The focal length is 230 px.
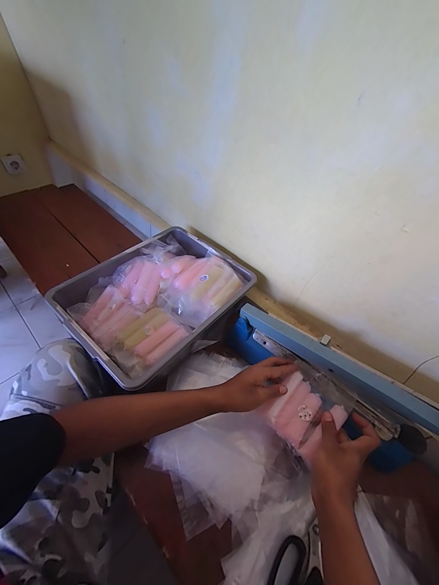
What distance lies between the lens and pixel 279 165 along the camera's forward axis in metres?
0.440

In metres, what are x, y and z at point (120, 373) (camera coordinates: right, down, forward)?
(-0.170, 0.139, 0.401)

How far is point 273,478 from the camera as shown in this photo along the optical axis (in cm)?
42.0

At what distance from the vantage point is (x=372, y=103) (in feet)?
0.998

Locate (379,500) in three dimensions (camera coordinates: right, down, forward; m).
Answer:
(0.279, 0.363, 0.408)

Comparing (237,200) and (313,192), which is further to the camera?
(237,200)

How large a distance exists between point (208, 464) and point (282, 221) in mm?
495

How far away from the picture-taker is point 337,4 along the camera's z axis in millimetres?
277

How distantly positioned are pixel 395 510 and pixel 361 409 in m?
0.166

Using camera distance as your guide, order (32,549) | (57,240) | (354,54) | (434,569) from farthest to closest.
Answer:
(57,240) → (434,569) → (32,549) → (354,54)

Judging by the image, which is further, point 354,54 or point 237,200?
point 237,200

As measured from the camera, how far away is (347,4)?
0.272 meters

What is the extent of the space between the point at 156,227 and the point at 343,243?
2.027 ft

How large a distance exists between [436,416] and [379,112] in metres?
0.434

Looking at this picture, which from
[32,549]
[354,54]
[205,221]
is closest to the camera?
[354,54]

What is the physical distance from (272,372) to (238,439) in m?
0.160

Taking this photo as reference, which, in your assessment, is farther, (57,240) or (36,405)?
(57,240)

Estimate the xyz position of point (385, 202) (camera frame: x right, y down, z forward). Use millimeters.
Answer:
(248, -135, 350)

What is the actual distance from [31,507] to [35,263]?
26.27 inches

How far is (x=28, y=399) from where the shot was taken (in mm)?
370

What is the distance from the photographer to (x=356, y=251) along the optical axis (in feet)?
1.365

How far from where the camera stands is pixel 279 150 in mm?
428

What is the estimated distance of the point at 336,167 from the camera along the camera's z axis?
14.54 inches
